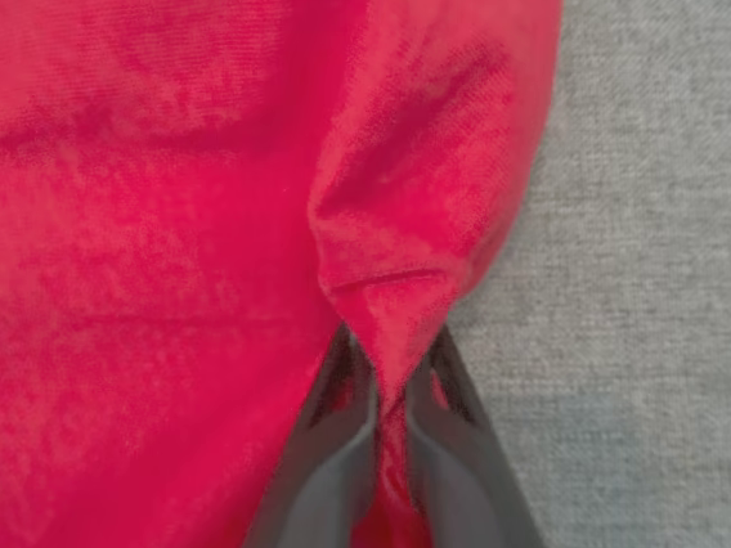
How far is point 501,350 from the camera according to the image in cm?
10.5

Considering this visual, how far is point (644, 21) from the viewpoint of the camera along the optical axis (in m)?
0.111

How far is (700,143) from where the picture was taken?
0.347 ft

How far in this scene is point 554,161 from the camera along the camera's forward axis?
0.109 m

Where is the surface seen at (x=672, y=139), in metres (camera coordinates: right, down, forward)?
(0.052, -0.023, 0.107)

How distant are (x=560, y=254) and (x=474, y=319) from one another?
18 mm

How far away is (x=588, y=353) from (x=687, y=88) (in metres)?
0.049

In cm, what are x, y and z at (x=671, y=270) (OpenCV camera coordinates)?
(5.0, 0.0, 10.3)

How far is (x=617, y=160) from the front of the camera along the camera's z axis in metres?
0.107

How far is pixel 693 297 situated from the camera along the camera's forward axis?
0.336ft

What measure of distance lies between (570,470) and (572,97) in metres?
0.063

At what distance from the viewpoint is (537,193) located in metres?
0.108

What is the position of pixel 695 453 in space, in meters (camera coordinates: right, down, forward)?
(0.052, 0.028, 0.099)

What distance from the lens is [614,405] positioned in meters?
0.102

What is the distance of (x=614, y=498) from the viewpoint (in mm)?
100
